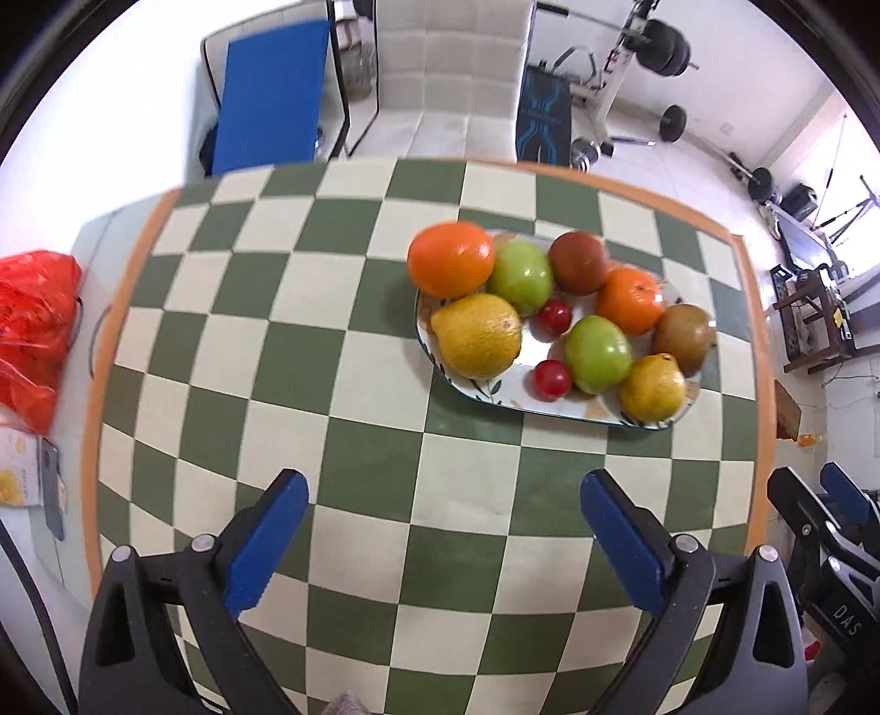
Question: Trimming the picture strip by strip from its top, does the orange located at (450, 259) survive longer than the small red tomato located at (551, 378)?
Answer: No.

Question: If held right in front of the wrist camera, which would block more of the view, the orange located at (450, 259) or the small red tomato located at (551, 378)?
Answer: The orange.

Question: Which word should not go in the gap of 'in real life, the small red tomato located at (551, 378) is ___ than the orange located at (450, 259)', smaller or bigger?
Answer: Bigger.

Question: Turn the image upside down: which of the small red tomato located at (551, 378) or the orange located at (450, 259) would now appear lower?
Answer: The orange.

